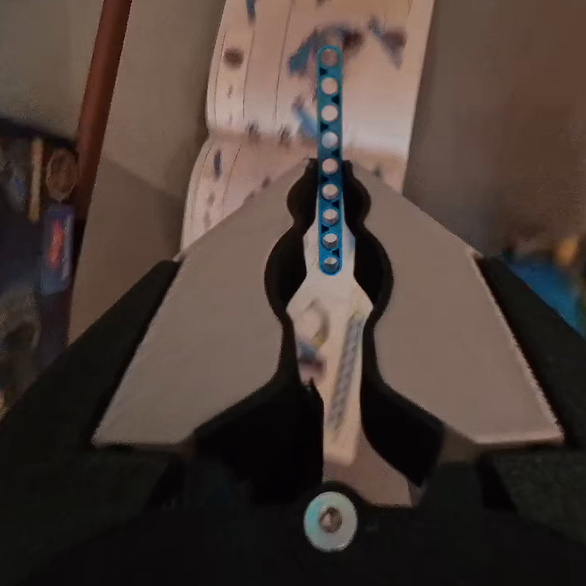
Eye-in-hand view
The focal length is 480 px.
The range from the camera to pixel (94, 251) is 33.6 centimeters.
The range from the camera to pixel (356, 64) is 26.2 centimeters.
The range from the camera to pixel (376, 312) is 8.5 centimeters.
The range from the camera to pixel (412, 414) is 7.1 centimeters.
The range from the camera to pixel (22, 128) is 27.6 centimeters.
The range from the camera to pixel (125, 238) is 32.9 centimeters.
